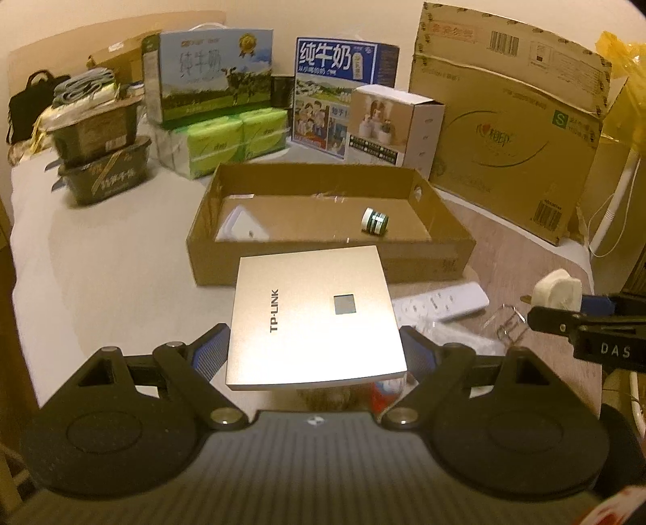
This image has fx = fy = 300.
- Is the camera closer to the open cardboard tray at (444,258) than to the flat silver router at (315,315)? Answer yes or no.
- No
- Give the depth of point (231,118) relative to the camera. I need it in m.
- Point (231,118) sits about 0.570 m away.
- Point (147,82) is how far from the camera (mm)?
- Depth: 476 mm.
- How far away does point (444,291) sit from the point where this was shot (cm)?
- The depth is 33.1 cm.
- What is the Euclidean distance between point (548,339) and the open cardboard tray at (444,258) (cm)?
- About 18.8 cm apart.
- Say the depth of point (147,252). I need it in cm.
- Roughly 36.9 cm.
